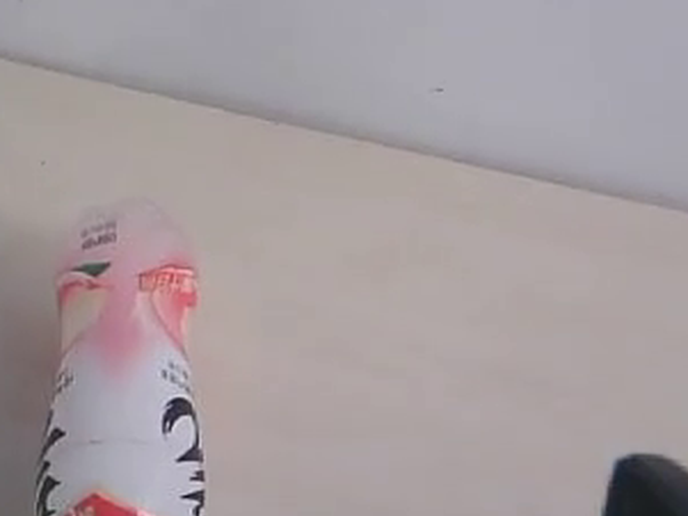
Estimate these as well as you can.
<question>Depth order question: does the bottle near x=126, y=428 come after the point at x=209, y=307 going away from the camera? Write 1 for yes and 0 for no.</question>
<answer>0</answer>
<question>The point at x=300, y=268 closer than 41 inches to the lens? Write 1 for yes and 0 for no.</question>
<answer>1</answer>
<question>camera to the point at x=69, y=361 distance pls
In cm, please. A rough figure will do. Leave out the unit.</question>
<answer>47</answer>
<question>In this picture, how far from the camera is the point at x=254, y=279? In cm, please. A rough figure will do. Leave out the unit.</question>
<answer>58</answer>
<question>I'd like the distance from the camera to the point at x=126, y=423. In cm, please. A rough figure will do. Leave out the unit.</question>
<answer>44</answer>
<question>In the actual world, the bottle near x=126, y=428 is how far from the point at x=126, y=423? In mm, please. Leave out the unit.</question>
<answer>2</answer>
